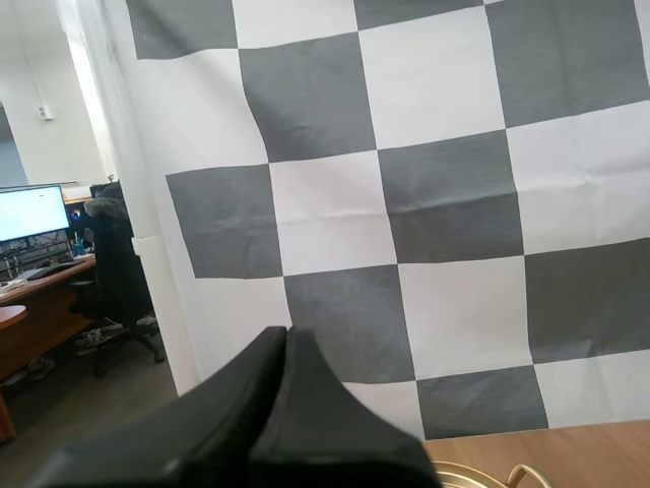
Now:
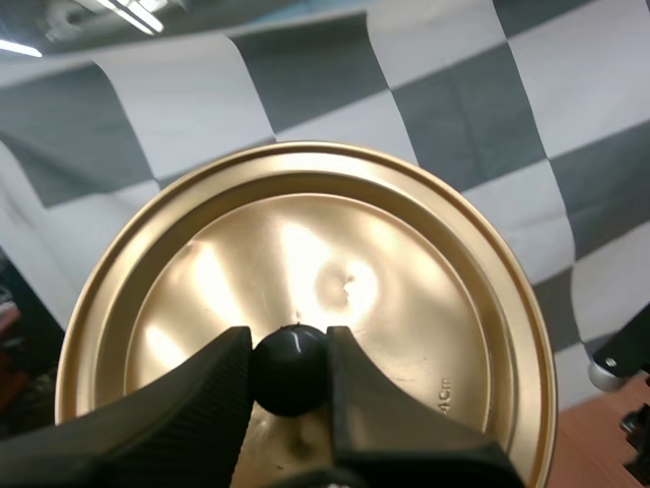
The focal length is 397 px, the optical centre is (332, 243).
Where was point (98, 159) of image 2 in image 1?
[195, 21]
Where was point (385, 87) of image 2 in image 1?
[480, 2]
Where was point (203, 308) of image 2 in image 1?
out of view
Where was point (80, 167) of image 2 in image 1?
[179, 26]
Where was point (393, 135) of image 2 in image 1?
[478, 49]
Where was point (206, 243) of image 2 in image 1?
out of view
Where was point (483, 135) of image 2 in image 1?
[578, 64]
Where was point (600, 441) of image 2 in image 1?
out of view
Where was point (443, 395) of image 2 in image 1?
out of view
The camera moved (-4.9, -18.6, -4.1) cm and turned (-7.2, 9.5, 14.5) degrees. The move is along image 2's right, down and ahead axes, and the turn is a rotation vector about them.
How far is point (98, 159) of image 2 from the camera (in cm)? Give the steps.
Same point in image 1: (195, 21)
Lens distortion: small
Corrected for the turn = (195, 21) rotated by (7.2, -9.5, -14.5) degrees = (31, -15)
Shift in y = -15 − 159 = -174 px
Pixels from centre = -15 − 243 = -258 px
Depth = (focal length × move down − pixels from centre × move ahead) ÷ shift = (397 × (-18.6) − (-258) × (-4.1)) ÷ (-174) = (-7384.2 − 1057.8) ÷ (-174) = -8442 ÷ (-174) = 48.5 cm
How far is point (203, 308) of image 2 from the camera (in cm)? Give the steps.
Same point in image 1: out of view, so can't triangulate
Estimated depth ≈ 15.4 cm
